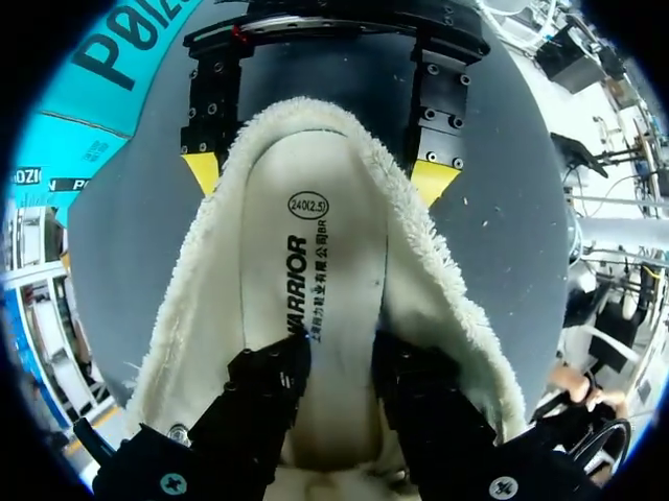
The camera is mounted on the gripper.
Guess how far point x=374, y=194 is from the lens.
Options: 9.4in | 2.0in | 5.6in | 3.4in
3.4in
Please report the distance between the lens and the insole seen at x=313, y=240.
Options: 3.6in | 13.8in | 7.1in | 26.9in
3.6in
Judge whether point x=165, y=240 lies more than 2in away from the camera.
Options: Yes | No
Yes
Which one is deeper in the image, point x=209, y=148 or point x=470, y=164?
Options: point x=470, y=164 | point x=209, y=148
point x=470, y=164
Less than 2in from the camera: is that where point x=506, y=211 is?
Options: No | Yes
No
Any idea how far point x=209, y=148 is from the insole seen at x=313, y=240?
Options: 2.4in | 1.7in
2.4in
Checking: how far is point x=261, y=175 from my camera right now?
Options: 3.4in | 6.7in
3.4in
